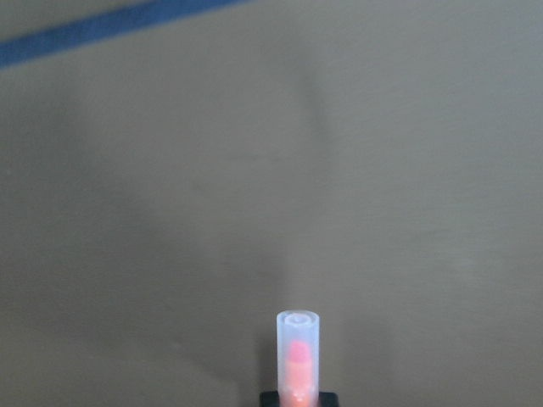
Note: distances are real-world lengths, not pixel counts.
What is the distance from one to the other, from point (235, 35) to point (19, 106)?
8.2cm

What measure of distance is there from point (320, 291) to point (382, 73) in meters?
0.082

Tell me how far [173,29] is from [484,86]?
0.110 meters

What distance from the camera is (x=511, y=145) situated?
0.140 meters

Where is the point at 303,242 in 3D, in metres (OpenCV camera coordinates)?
(0.012, 0.014, 0.147)

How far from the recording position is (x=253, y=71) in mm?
138

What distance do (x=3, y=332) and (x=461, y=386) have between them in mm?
181

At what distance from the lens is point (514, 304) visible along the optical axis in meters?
0.149

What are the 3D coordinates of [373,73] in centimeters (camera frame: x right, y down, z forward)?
(3.5, -4.6, 13.7)

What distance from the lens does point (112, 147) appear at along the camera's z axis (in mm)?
143

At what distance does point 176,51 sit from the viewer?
0.451ft

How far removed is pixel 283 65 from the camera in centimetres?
13.7

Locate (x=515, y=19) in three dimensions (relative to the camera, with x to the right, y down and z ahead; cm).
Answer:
(8.2, -6.3, 13.3)

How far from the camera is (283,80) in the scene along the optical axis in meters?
0.138

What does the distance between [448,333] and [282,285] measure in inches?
2.60

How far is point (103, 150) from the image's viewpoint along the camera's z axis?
0.144m

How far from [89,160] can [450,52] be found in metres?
0.133

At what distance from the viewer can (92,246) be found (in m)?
0.149

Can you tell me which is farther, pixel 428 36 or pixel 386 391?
pixel 386 391
